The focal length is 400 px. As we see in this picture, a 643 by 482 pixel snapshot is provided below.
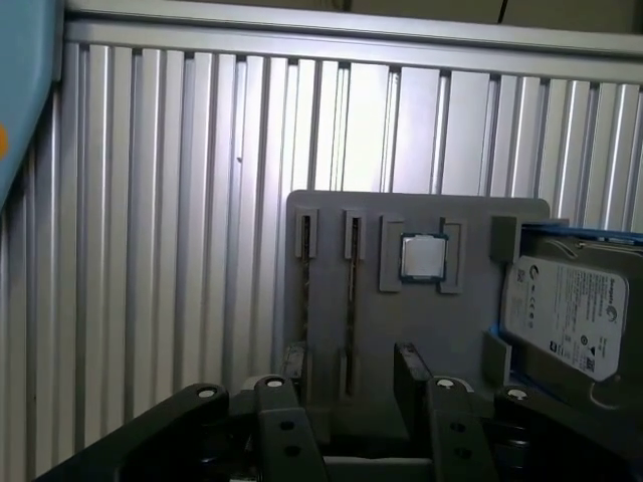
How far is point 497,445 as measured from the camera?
10.5cm

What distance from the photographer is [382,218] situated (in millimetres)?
300

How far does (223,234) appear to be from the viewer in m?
0.314

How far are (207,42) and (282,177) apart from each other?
0.383 feet

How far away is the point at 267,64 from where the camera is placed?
0.997 feet

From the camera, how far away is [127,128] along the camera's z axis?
30.6 cm

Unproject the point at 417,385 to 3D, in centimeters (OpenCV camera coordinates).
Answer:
(2.9, 4.2, 11.9)

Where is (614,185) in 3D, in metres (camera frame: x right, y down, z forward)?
(0.235, -0.049, 0.315)

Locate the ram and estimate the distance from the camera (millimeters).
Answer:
[353,301], 308 millimeters

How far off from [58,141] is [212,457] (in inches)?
11.88

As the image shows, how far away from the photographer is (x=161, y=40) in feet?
0.984

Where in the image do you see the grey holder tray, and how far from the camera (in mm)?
(432,332), 316 mm

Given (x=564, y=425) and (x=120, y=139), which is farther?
(x=120, y=139)

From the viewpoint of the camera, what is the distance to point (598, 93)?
31.0cm

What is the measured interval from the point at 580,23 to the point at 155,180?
1.161 ft

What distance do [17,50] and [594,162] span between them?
1.422ft

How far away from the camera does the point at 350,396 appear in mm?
300

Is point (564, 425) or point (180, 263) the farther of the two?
point (180, 263)
